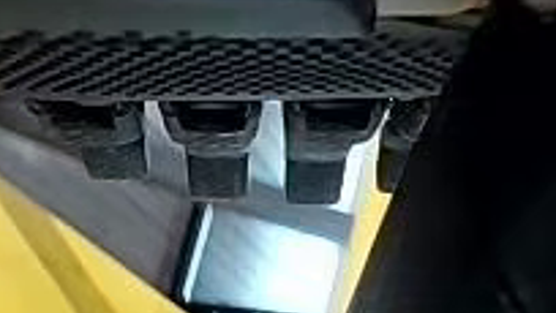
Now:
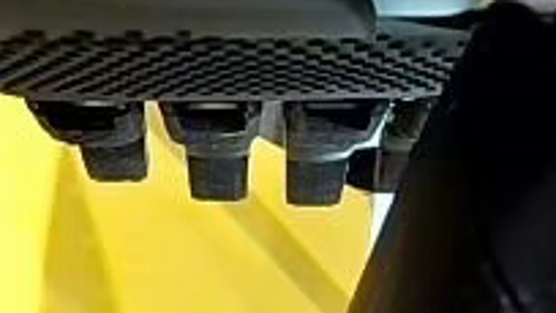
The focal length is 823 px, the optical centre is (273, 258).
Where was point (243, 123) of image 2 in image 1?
on the gripper
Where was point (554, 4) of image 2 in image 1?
on the gripper
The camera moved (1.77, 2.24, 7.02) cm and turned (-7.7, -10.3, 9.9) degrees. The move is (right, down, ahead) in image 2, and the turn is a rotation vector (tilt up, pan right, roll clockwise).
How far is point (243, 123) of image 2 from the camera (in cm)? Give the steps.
In image 1: it moves with the camera, so can't triangulate
Depth by eye ~ 14.6 cm
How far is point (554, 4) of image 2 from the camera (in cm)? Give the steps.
In image 1: it moves with the camera, so can't triangulate
Depth by eye ~ 7.4 cm
